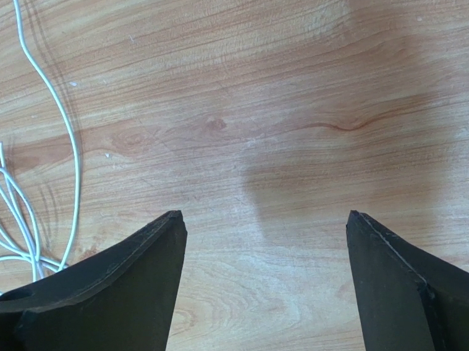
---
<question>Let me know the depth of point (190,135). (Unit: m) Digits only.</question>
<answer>0.190</answer>
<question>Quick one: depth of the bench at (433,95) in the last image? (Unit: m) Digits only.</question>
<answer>0.148</answer>
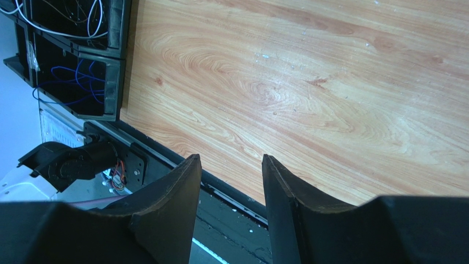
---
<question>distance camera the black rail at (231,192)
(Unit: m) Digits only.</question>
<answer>0.412</answer>
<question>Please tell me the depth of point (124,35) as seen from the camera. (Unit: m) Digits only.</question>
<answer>0.382</answer>
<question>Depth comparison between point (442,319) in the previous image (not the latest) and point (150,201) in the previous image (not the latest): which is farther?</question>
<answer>point (150,201) in the previous image (not the latest)</answer>
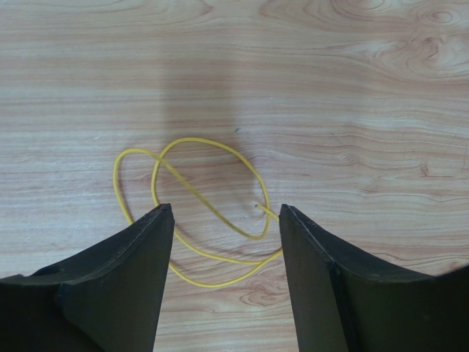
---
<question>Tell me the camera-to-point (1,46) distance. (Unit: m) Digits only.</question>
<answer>0.148</answer>
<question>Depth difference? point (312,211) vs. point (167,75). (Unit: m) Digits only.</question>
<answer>0.036</answer>
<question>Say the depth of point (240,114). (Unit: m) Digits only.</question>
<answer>0.177</answer>
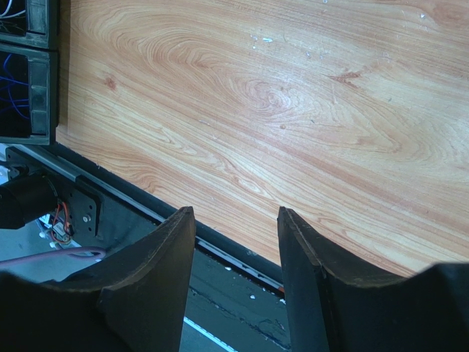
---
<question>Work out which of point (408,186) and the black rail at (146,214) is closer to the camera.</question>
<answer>point (408,186)</answer>
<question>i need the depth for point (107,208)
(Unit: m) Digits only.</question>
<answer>0.449</answer>
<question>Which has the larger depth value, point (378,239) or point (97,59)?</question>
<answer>point (97,59)</answer>
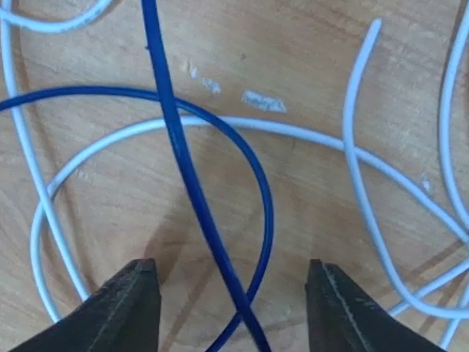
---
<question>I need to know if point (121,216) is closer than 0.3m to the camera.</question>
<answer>Yes.</answer>
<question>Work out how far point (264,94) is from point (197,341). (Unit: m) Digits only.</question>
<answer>0.059</answer>
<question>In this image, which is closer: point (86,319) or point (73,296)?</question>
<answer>point (86,319)</answer>
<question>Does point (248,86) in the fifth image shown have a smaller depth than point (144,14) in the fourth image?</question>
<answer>Yes.</answer>
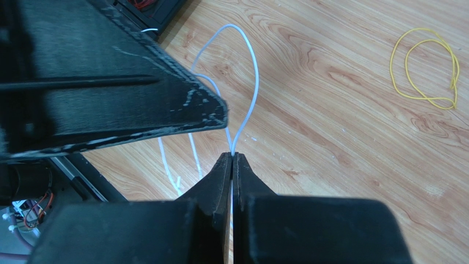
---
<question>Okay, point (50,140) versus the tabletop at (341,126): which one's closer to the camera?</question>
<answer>point (50,140)</answer>
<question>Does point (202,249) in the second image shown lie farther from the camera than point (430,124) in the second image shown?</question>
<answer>Yes.</answer>
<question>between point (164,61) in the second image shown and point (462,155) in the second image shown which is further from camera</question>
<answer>point (164,61) in the second image shown</answer>
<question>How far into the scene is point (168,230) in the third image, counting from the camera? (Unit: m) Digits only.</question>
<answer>0.136</answer>
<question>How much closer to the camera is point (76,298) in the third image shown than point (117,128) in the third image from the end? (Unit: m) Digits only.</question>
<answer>0.338</answer>
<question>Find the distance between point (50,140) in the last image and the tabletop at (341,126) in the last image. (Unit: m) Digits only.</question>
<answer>0.335</answer>
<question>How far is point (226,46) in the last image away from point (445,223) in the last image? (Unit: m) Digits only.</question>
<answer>0.389</answer>
